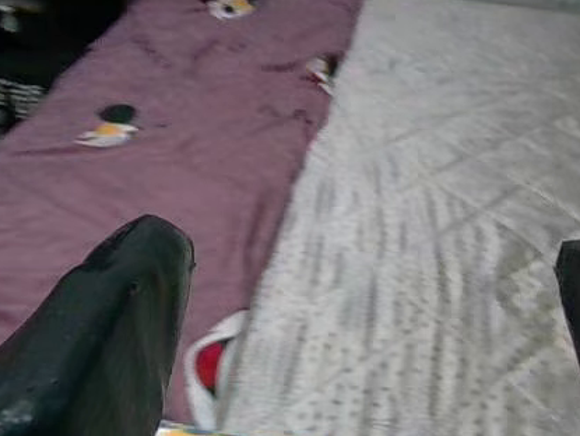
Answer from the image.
(1) What's the camera's distance to pixel x=570, y=153?
Solution: 86.9 centimetres
(2) How far back from the lens is pixel x=357, y=147?
Solution: 86.2 centimetres
(3) Pixel x=53, y=302 — depth?
Solution: 7.2 centimetres
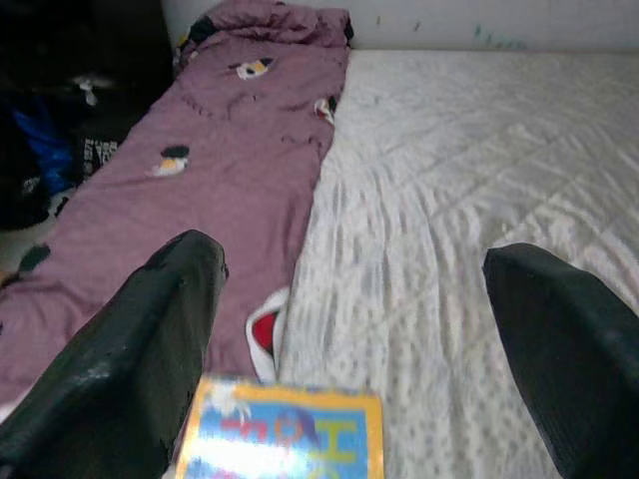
(4) What's the camera's distance to pixel x=252, y=202?
Solution: 66.7 centimetres
(5) How far back from the lens is pixel x=272, y=416?
Solution: 40.8 centimetres
(6) Pixel x=273, y=90 — depth?
Solution: 100.3 centimetres
